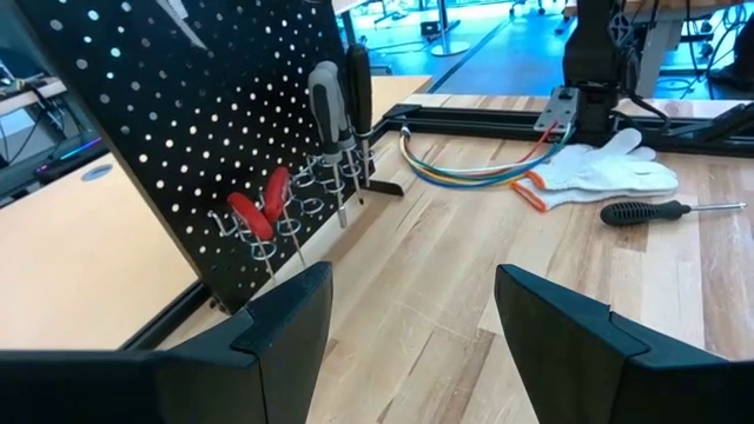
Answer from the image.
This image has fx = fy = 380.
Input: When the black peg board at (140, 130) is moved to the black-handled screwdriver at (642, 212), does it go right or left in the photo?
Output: right
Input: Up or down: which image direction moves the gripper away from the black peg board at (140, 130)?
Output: down
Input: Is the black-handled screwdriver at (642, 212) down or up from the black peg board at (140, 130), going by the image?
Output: down
